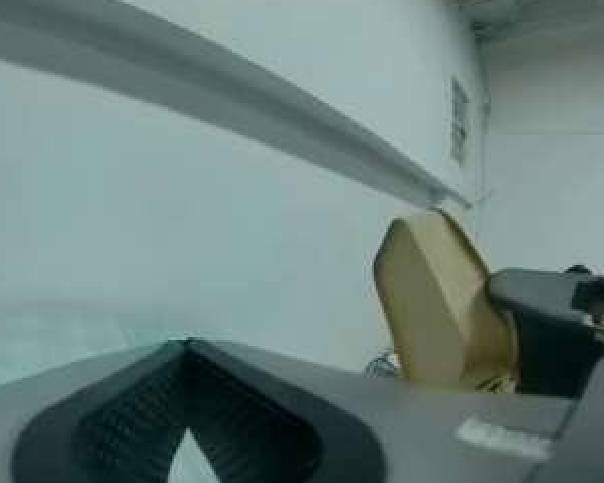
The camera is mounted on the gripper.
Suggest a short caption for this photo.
Gripper fingers before a pale wall and a tan object
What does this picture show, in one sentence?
It shows a gripper's dark, textured fingers in front of a grey surface, with a tan object and a dark object to the right and tall pale walls behind.
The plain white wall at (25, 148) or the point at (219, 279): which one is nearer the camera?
The plain white wall at (25, 148).
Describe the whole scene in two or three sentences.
A wide-angle, tilted view looks across a grey surface toward large pale walls, with a ledge running along one of them and a small window or vent high up. A tan, angular object stands at the right beside a dark one with a grey top. Two dark, textured gripper fingers meet at the bottom of the frame.
